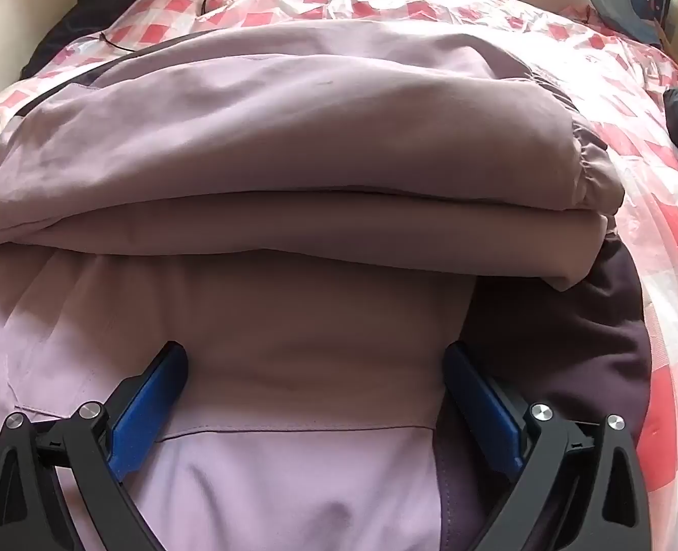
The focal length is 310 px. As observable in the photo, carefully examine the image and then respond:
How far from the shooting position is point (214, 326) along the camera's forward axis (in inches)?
4.41

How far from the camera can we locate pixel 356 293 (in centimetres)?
11.9

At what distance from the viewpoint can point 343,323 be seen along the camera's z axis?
0.113 meters

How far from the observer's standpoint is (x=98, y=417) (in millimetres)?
58

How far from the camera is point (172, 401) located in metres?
0.093

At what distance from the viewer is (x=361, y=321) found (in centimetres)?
11.4

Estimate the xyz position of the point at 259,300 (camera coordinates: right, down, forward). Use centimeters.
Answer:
(-3.0, 1.0, 11.6)

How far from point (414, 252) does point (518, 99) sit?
0.060 metres

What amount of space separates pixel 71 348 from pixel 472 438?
16.5 centimetres

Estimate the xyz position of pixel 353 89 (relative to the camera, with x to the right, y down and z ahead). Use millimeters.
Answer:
(5, -53, 78)

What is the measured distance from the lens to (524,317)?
4.30 inches

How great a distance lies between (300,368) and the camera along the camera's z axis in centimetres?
10.8

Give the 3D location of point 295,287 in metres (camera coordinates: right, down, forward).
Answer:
(-0.017, 0.005, 0.118)

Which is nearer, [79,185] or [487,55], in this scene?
[79,185]

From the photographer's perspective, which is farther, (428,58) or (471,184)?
(428,58)

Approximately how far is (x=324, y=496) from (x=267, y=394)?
0.137 ft

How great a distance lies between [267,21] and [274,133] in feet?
1.927

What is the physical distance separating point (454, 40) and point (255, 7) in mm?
579

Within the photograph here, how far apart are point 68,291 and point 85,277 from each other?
0.014m

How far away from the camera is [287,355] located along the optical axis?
0.109m
